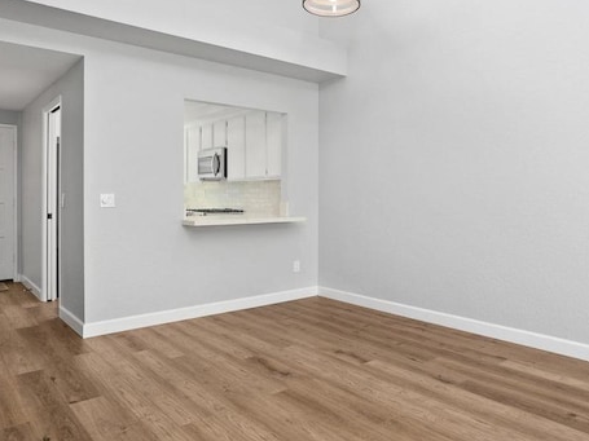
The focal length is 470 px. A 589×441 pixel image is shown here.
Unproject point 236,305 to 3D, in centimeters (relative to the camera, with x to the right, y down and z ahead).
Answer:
(-58, 84, 472)

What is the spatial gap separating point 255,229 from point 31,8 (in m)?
2.68

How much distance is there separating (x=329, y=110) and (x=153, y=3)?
221 cm

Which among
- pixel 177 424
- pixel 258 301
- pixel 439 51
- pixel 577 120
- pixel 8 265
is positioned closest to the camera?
pixel 177 424

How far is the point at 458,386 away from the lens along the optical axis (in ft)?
9.26

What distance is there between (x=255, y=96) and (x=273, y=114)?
0.66m

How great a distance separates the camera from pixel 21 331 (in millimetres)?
4055

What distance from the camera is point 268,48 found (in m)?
4.28

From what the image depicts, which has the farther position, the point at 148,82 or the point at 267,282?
the point at 267,282

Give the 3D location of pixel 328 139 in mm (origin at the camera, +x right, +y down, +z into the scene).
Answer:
(379, -915, 5211)

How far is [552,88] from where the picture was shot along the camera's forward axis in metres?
3.28

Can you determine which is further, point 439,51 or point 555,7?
point 439,51

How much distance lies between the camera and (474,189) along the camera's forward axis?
3.81 metres

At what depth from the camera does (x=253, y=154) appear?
5.86m

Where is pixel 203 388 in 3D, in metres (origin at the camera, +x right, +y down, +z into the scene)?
(-0.53, 0.99, 2.83)

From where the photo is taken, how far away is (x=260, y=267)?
4.94 m

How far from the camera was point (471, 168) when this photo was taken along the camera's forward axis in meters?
3.82

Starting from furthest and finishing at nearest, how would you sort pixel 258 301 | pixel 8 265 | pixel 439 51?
1. pixel 8 265
2. pixel 258 301
3. pixel 439 51

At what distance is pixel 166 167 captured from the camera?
4.23 m

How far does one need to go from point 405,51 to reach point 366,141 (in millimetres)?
943

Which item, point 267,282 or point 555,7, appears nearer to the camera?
point 555,7

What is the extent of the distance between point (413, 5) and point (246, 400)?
3.63 meters

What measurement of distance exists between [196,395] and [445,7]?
3.62 metres
